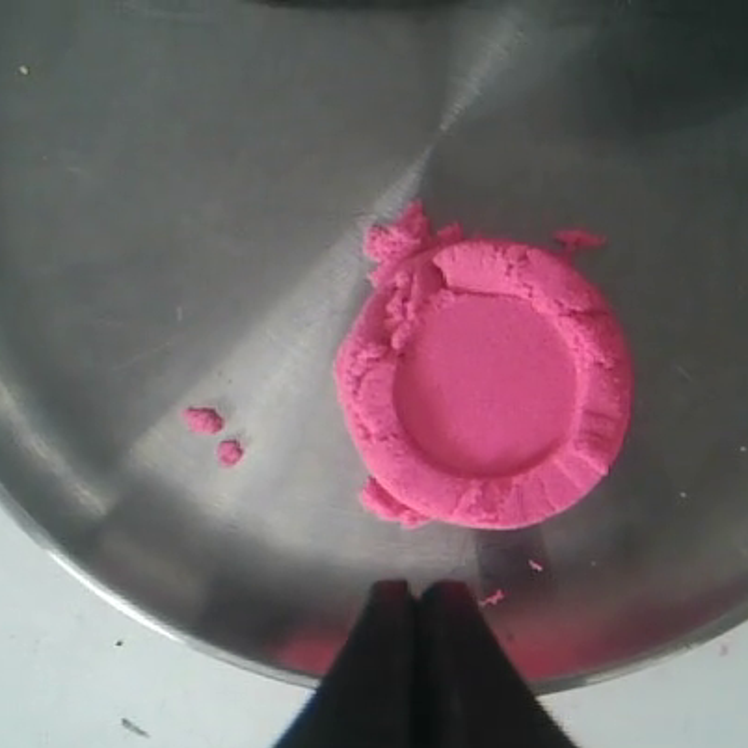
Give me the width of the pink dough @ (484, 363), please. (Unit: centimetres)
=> about 6.2 cm
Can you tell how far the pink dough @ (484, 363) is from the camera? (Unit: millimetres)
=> about 194 mm
